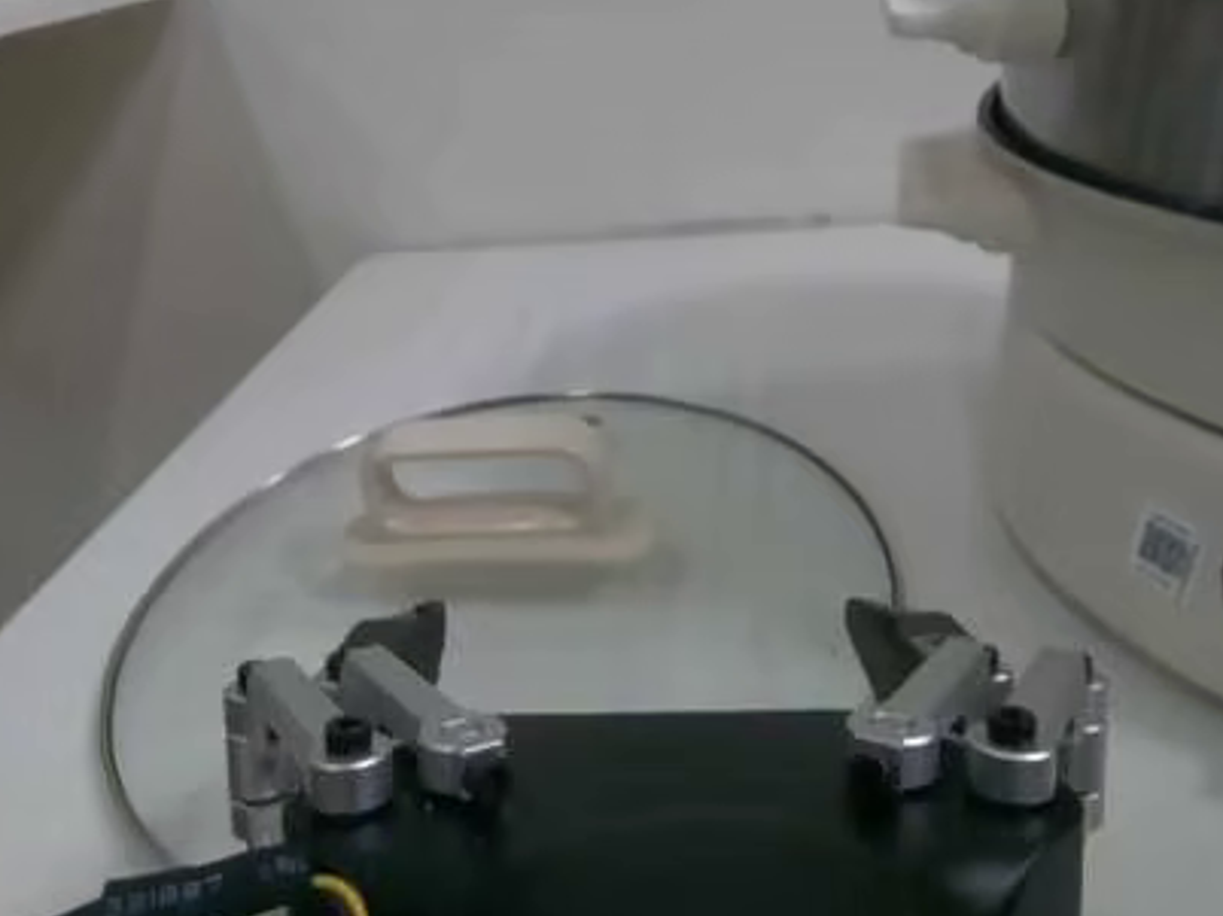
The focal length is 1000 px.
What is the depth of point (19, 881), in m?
0.286
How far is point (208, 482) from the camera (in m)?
0.475
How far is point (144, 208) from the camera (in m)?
0.748
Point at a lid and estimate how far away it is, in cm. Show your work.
Position in the image: (582, 570)
Endpoints: (108, 687), (866, 508)
Apparent span = sqrt((866 - 108)^2 + (687 - 508)^2) = 779 px
Actual span ≈ 28.6 cm
Depth = focal length * actual span / apparent span = 1000 * 28.6 / 779 = 36.7 cm
